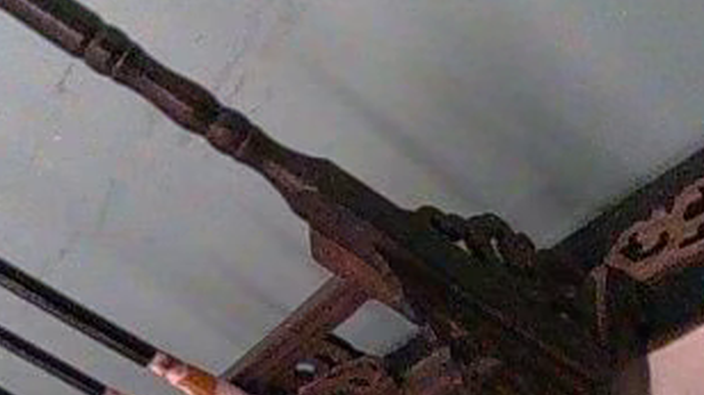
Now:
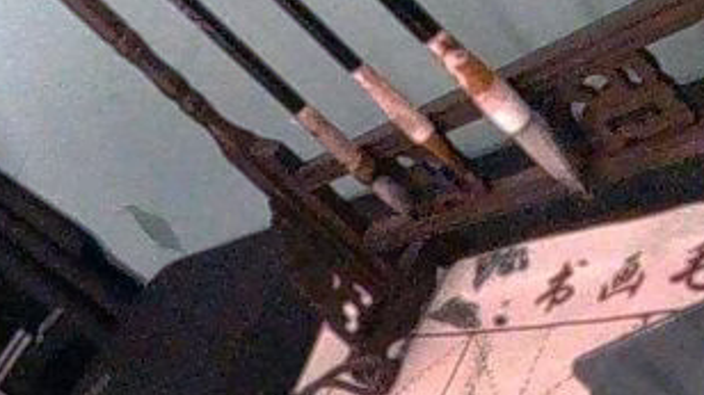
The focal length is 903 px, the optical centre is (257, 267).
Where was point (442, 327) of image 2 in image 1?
out of view
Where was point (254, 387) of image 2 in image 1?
out of view
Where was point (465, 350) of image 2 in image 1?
out of view
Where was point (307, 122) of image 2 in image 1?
out of view
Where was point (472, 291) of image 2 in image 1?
out of view
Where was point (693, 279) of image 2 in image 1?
out of view
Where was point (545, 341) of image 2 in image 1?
out of view
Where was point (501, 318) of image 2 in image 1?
out of view
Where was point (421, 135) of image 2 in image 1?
out of view
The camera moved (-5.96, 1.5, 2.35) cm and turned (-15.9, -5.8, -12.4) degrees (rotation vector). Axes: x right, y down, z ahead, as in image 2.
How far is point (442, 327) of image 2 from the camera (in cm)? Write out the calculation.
In image 1: out of view, so can't triangulate
Depth: about 44.7 cm
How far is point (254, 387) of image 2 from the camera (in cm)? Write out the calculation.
In image 1: out of view, so can't triangulate
Depth: about 58.6 cm
